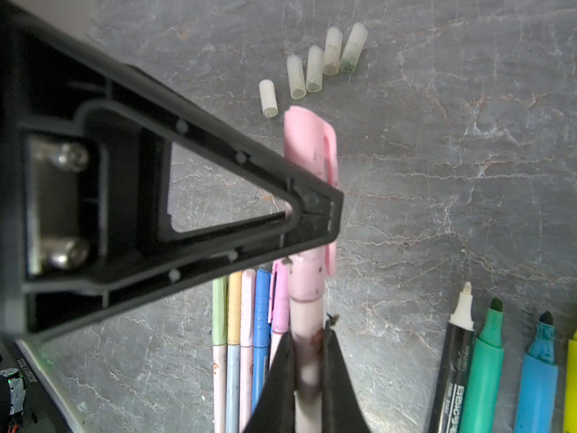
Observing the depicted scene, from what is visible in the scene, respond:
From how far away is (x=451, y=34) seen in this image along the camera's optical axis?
187 millimetres

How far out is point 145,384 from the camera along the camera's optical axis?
0.26 m

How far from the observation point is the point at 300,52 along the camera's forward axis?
0.809ft

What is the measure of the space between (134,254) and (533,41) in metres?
0.27

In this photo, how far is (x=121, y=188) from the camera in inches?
2.70

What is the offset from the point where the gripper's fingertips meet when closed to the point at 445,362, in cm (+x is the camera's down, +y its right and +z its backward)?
(3.8, 9.2, -5.3)

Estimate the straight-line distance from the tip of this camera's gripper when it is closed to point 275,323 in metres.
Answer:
0.11

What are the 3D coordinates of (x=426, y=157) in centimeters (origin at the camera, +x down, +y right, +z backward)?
(-4.3, 10.8, -18.2)

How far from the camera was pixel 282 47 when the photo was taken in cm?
25.7

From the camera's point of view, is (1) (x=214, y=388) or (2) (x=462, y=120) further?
(1) (x=214, y=388)

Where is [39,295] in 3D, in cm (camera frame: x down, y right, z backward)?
(1.7, -5.8, -6.3)

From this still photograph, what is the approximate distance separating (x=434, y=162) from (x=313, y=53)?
5.61 inches

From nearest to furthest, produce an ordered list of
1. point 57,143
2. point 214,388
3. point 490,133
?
point 57,143, point 490,133, point 214,388

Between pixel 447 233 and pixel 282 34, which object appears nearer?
pixel 447 233

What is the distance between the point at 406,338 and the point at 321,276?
0.426ft

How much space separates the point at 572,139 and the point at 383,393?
0.672 feet

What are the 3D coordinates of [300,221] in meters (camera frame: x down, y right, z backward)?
(0.001, 0.004, -0.074)

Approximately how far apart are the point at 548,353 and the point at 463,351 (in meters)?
0.04

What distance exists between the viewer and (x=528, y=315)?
0.14m

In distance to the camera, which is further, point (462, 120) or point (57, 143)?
point (462, 120)

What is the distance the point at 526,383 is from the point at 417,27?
0.832 feet

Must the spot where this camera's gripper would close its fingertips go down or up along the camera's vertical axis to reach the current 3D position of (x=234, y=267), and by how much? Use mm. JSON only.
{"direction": "up", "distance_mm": 34}

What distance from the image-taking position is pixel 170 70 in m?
0.33

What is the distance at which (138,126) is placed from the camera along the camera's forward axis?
6.9 cm

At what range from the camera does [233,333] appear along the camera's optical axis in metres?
0.22

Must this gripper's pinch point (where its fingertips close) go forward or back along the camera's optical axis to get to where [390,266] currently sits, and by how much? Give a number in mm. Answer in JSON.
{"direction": "forward", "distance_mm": 86}

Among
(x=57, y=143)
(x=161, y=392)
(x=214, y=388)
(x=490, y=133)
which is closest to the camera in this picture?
(x=57, y=143)
